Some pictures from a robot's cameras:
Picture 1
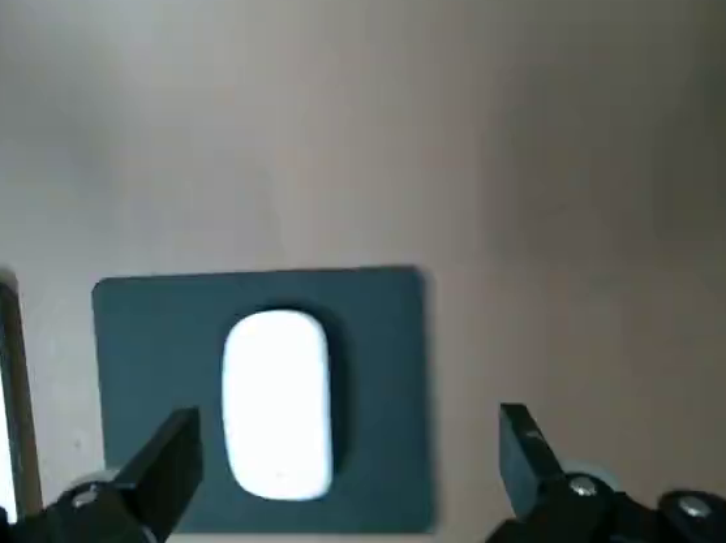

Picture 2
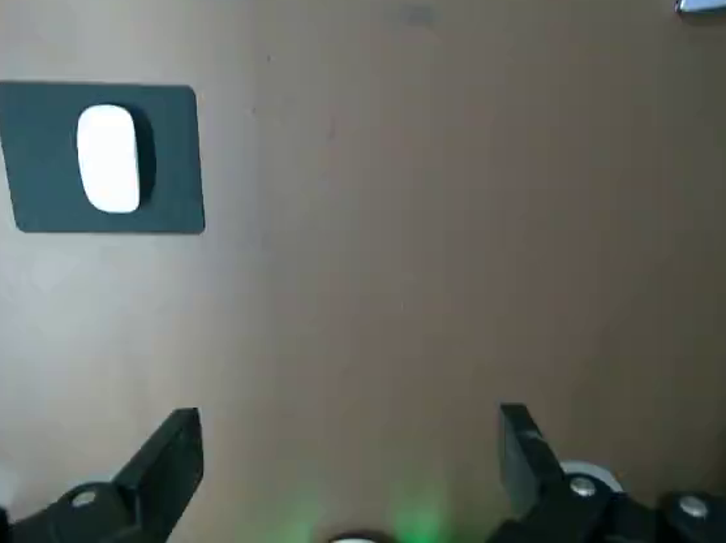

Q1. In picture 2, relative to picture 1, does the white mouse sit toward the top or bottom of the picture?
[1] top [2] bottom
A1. 1

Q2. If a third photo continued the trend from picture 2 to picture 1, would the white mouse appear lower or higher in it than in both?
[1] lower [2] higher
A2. 1

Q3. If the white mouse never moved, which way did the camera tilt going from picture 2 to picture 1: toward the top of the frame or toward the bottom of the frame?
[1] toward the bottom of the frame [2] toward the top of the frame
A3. 2

